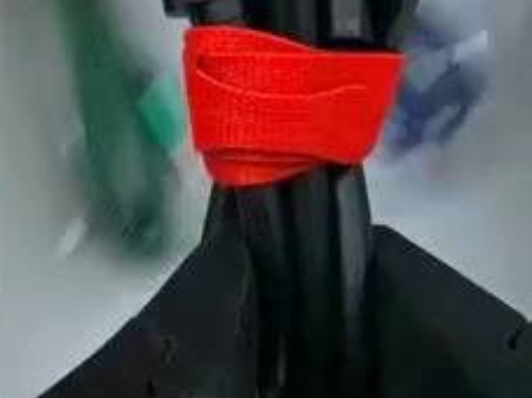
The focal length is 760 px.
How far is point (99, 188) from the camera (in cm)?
20.6
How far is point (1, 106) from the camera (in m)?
0.188
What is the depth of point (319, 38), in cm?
9.1
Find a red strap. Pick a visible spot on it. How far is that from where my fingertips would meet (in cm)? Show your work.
Where the fingertips would meet: pixel (311, 254), depth ≈ 11.0 cm
Red strap: pixel (289, 101), depth ≈ 8.7 cm
Forward = object depth - fingertip depth = 8.7 - 11.0 = -2.3 cm
Right of the fingertips ≈ -0.5 cm
Down from the fingertips ≈ -2.1 cm
Straight-line distance = √(forward² + right² + down²) = √((-2.3)² + (-0.5)² + (-2.1)²) = 3.2 cm
